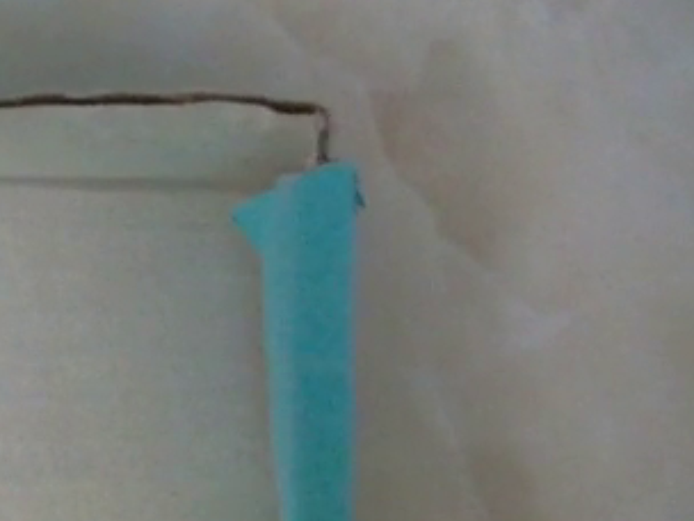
I want to know how far the spot at [366, 462] is from the spot at [17, 259].
Options: 40 millimetres | 28 millimetres
-> 40 millimetres
how far away is the spot at [195, 469] from the camera in this shot
Options: 47 millimetres | 89 millimetres
-> 89 millimetres
Tell me the distance between the camera and the spot at [119, 389].
Options: 138 millimetres | 87 millimetres | 219 millimetres | 346 millimetres
-> 87 millimetres
Depth to the spot at [12, 309], please.
Options: 39 millimetres | 86 millimetres
-> 86 millimetres
